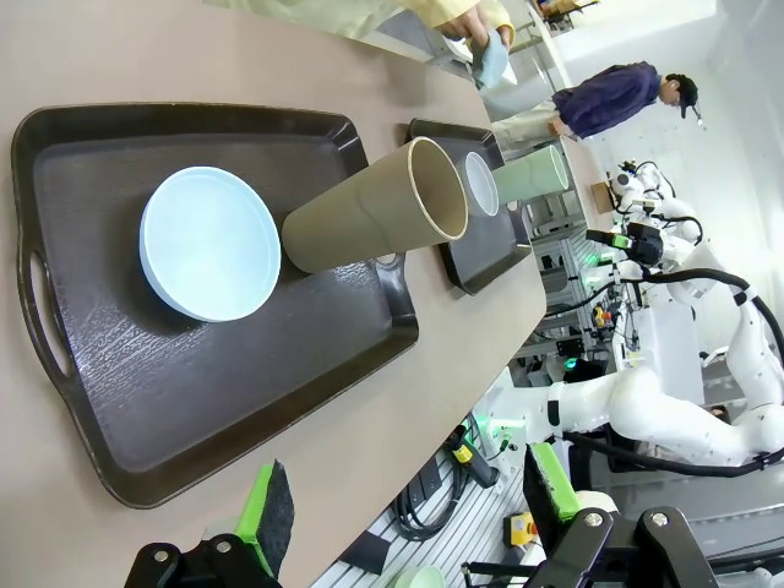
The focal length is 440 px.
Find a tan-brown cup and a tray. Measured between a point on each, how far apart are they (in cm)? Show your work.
Tan-brown cup: pixel (404, 205), depth ≈ 31.8 cm
Tray: pixel (169, 395), depth ≈ 29.8 cm
Gap across the image ≈ 22.4 cm
Depth gap = 31.8 − 29.8 = 2.0 cm
Total distance = √(gap across the image² + depth gap²) = √(22.4² + 2.0²) = 22.5 cm
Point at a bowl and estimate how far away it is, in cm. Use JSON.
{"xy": [208, 233], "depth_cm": 31.0}
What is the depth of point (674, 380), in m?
2.133
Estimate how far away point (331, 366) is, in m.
0.440
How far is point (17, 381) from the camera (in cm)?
20.9
